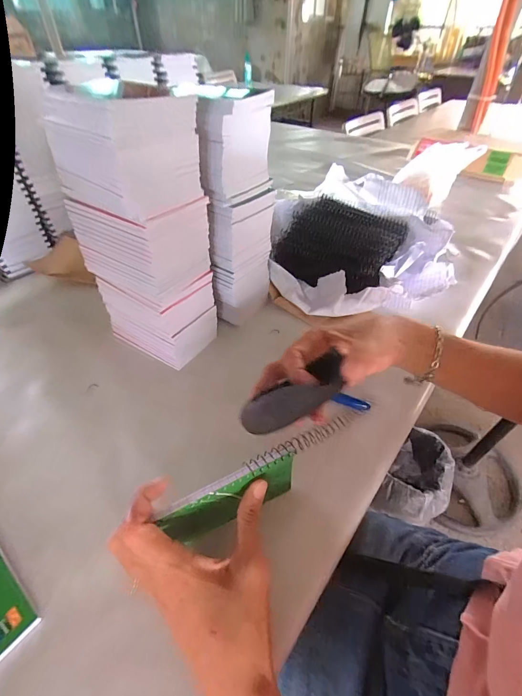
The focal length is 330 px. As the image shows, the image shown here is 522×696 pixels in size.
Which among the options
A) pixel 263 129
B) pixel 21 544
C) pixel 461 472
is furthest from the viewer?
pixel 461 472

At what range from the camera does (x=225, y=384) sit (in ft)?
1.36

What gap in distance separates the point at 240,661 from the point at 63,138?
413mm

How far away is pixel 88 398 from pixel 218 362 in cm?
16.4

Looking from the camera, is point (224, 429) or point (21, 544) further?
point (224, 429)

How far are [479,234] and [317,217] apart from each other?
409 millimetres

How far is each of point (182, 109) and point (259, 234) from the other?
0.18 metres

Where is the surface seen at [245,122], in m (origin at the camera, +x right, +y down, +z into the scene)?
(-0.016, -0.233, 0.336)

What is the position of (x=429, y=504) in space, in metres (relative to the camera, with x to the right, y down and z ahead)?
(0.391, 0.362, 0.756)

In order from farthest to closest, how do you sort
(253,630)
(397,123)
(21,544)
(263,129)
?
(397,123) → (263,129) → (21,544) → (253,630)

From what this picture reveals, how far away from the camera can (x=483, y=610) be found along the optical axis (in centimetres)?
29.1

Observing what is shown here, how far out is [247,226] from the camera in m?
0.40

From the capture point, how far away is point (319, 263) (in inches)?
18.78

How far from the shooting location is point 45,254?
0.58 meters

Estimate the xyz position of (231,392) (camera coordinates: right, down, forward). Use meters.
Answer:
(-0.037, 0.056, 0.407)

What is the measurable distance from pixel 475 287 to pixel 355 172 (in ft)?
1.98

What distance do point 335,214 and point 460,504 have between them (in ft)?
3.35

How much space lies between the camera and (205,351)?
0.45 metres

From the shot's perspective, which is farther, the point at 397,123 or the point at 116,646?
the point at 397,123

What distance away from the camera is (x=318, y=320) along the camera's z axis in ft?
1.58

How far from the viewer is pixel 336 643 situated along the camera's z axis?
0.37 m

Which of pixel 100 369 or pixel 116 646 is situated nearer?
pixel 116 646

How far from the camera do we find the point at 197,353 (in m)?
0.44
